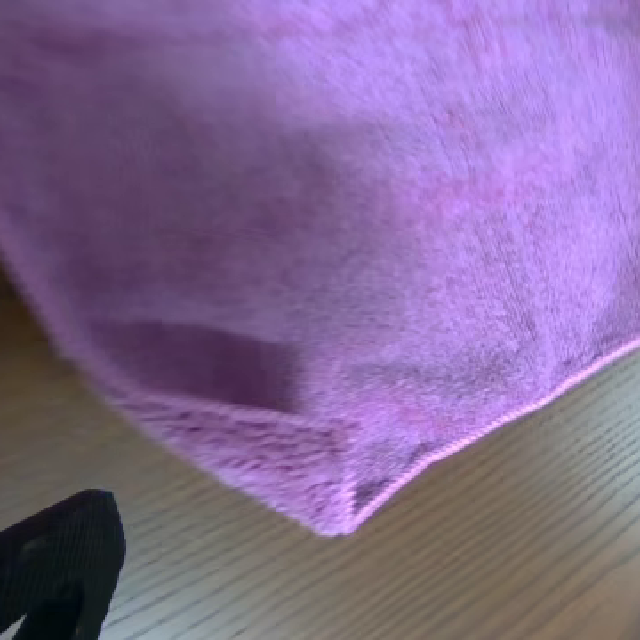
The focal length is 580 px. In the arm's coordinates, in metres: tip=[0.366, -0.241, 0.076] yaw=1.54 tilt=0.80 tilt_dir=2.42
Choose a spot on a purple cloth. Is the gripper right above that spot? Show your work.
Purple cloth: pixel (340, 205)
Going straight down, the gripper lands at: (257, 479)
Error right in the picture ≈ 0.029 m
Error up in the picture ≈ 0.081 m
Picture right, in the arm's axes = (cos(yaw), sin(yaw)) = (cos(1.54), sin(1.54)) = (0.031, 1.000)
Picture up, in the arm's axes = (-sin(yaw), cos(yaw)) = (-1.000, 0.031)
Move = error right × picture right + error up × picture up = 0.029 × (0.031, 1.000) + 0.081 × (-1.000, 0.031) = (-0.080, 0.032) m
New position = tip + move = (0.366, -0.241) + (-0.080, 0.032) = (0.286, -0.209) m
Distance to move = √((-0.080)² + 0.032²) = 0.086 m
Lined up (within 0.02 m)? 0.086 ≥ 0.02, so no
